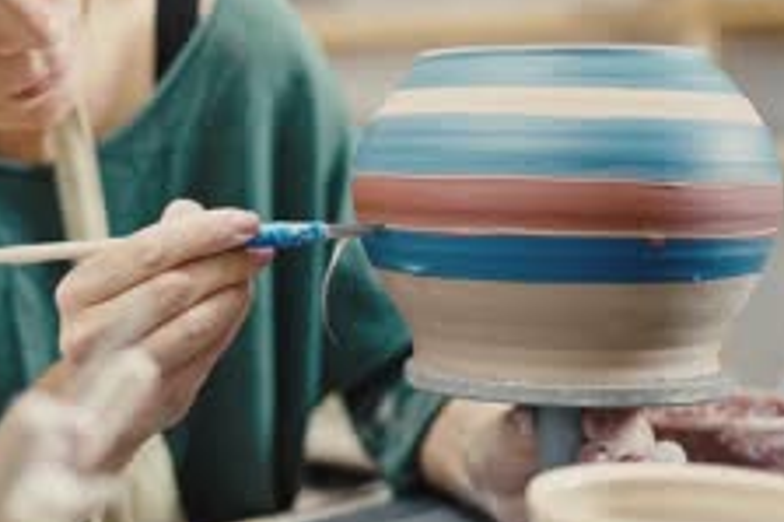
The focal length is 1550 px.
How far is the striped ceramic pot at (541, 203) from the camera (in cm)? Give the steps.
Endpoints: (352, 211), (782, 211)
Physical size: about 20.7 cm
Size in the image = 782 - 352 = 430 px
Depth = focal length * physical size / size in the image = 1550 * 20.7 / 430 = 74.6 cm
